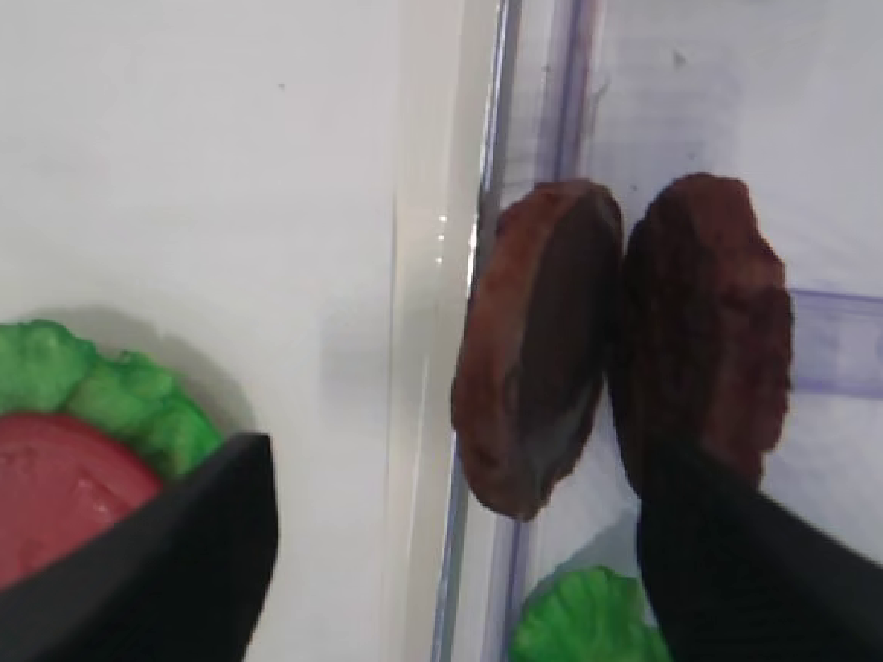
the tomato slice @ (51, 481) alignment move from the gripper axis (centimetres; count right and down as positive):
-11, 5
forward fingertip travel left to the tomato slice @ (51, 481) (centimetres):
8
